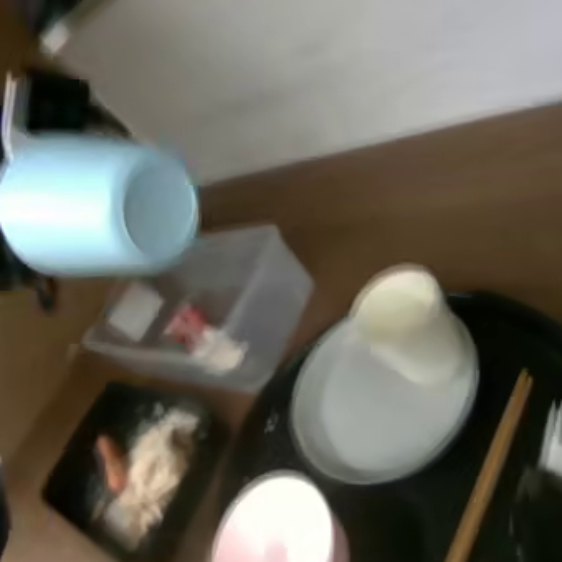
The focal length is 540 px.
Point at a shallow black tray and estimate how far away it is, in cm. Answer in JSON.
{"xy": [126, 404], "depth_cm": 78.4}
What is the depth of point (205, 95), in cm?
88.1
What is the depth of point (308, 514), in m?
0.441
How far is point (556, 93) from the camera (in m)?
0.594
